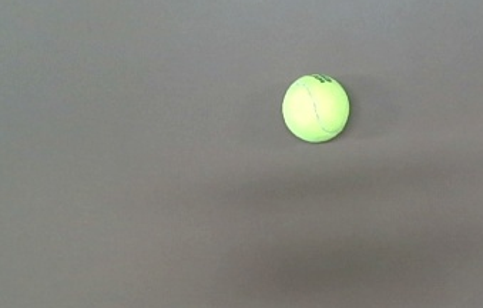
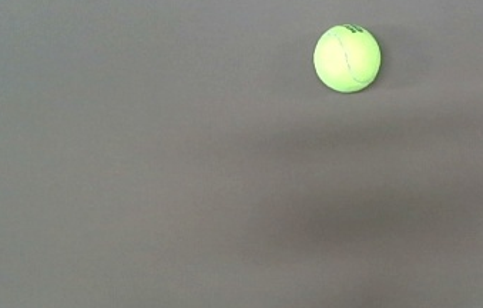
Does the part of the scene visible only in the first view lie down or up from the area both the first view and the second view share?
Up.
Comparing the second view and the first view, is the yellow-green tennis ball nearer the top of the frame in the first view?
No.
